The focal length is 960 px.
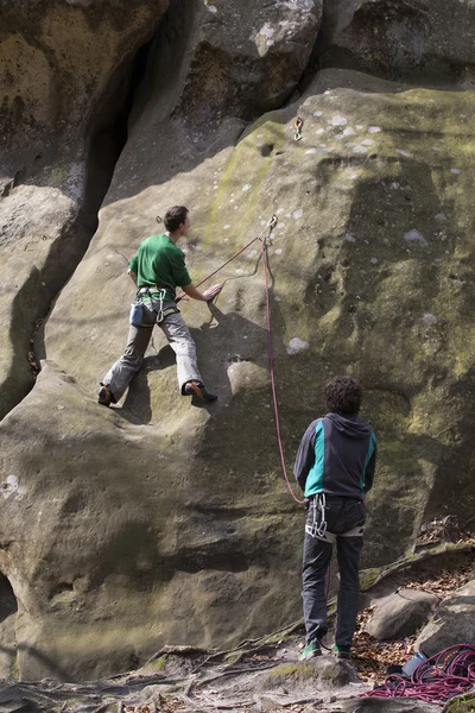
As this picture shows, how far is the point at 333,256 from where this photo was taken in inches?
334

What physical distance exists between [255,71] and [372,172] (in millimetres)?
2132

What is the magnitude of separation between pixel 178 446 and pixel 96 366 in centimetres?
138

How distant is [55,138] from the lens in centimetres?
1084

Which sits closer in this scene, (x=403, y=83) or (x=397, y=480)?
(x=397, y=480)

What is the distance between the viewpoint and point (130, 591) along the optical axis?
735 cm

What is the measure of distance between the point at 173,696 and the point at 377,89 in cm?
637

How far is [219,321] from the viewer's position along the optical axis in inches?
328

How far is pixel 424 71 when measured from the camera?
10.3 m

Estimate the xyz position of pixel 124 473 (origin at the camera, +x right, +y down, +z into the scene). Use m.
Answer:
(-0.90, 0.93, 7.61)

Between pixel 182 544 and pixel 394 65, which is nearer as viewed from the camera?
pixel 182 544

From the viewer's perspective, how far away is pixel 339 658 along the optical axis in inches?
232

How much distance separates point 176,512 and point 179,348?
1.35 meters

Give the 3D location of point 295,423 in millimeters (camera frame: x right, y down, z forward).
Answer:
(471, 549, 7859)

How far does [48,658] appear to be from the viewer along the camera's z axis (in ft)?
23.5

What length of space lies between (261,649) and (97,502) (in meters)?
1.72

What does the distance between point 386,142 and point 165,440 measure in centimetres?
361

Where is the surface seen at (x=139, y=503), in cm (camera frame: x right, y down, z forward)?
(-77, 115, 752)

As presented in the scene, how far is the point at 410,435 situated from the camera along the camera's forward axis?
7.82 m

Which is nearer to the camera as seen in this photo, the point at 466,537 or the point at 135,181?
the point at 466,537

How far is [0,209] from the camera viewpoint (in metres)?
10.6
